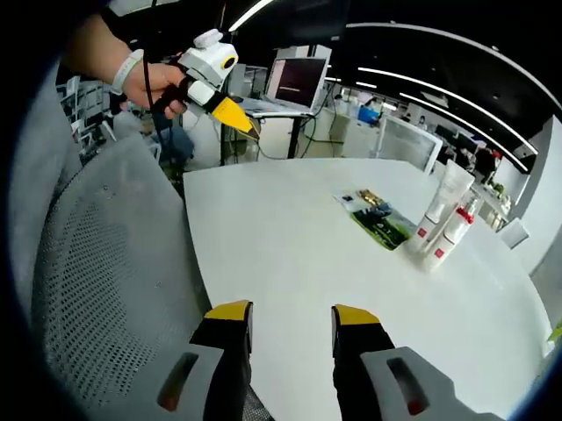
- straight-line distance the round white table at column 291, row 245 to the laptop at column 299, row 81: 670mm
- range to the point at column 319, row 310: 195mm
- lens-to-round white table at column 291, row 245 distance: 272mm
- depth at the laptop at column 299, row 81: 590mm
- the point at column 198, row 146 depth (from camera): 1441mm
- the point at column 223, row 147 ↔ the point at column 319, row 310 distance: 1553mm
